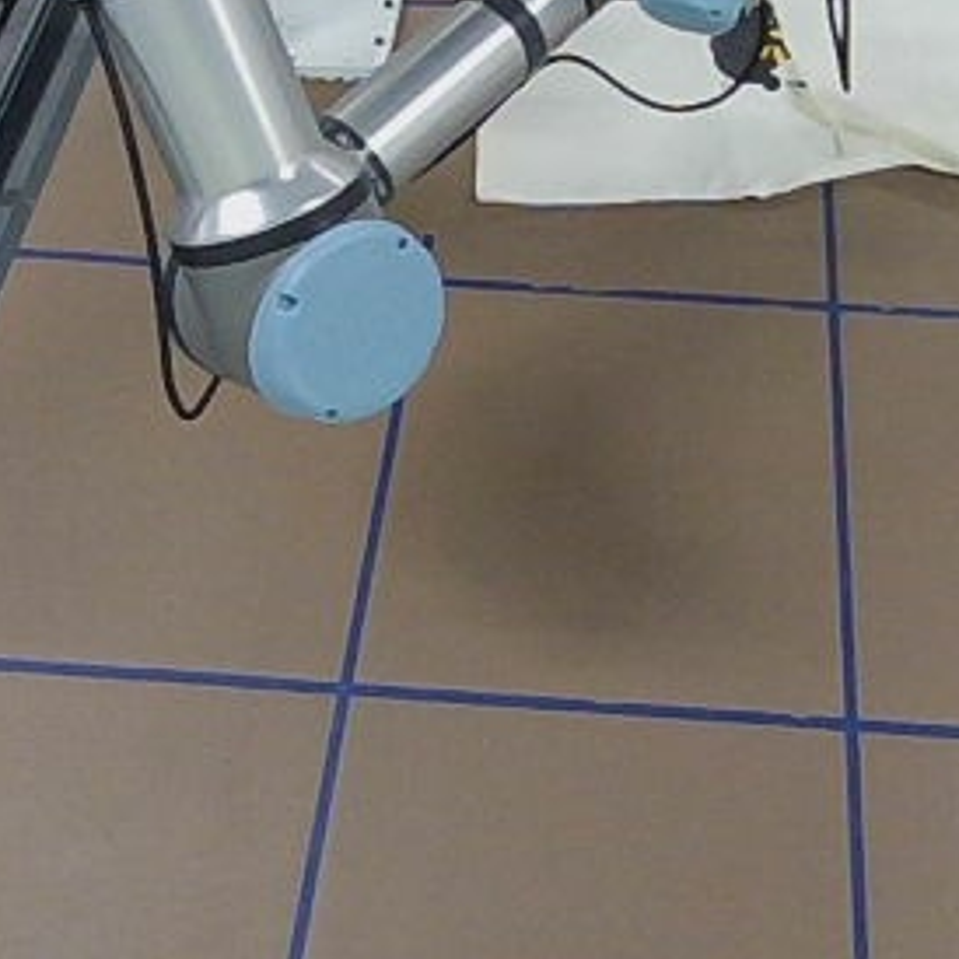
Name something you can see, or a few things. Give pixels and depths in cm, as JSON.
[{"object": "cream cat print t-shirt", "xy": [957, 61], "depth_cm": 143.6}]
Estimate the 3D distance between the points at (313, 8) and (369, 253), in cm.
83.5
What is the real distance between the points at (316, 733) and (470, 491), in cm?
23.5
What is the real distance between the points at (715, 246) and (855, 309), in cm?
15.1
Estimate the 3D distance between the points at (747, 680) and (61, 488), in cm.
60.9
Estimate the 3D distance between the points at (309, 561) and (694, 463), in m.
0.341
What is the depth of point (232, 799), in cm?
97.4
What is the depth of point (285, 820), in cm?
96.7
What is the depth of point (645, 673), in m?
1.030
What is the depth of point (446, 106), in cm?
90.6
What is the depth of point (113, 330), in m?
1.219
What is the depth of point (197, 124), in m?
0.669
